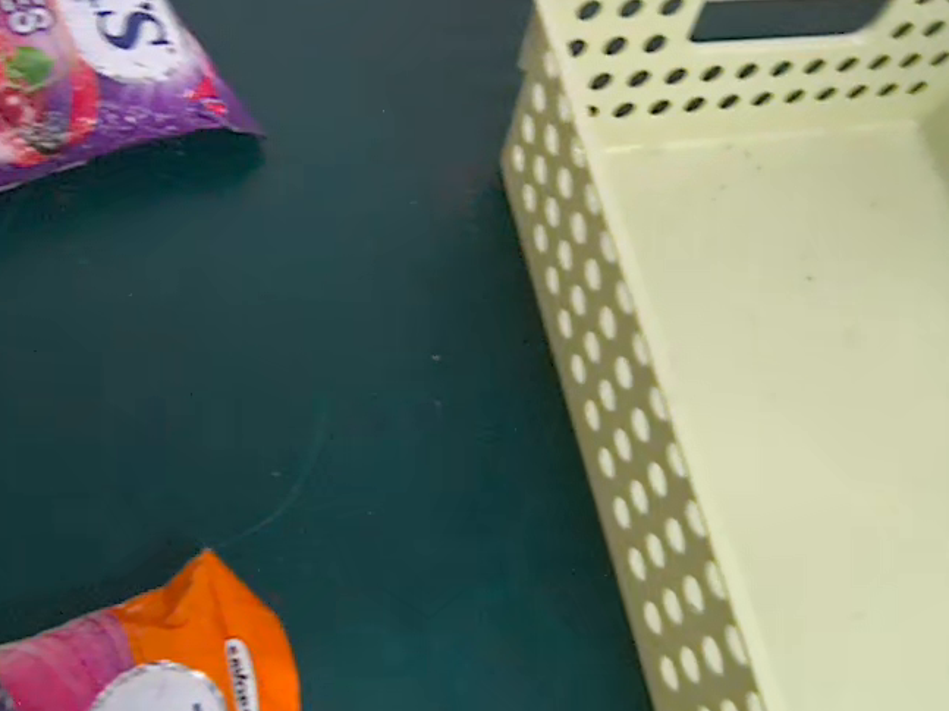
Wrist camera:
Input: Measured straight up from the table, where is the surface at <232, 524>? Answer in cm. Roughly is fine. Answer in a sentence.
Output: It's 0 centimeters up.
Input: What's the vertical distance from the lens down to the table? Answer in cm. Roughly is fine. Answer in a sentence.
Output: The camera is at 29 centimeters.
